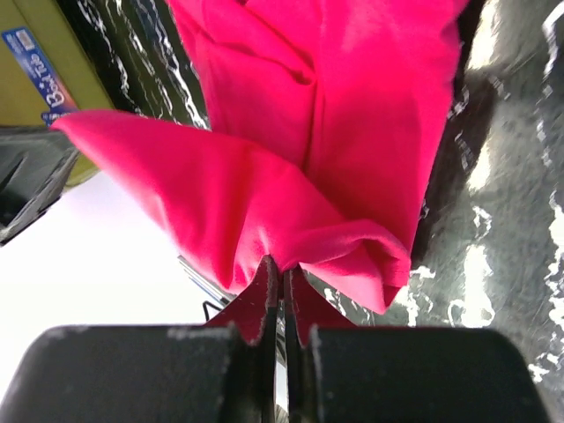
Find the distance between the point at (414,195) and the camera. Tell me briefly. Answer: Approximately 196 mm.
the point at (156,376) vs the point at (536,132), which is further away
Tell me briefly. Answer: My answer is the point at (536,132).
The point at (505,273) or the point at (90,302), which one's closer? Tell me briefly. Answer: The point at (505,273) is in front.
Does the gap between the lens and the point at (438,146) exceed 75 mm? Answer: Yes.
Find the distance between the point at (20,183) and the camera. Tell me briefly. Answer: It's about 218 mm away.
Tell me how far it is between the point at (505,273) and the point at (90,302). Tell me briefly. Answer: Around 843 mm, point to point.
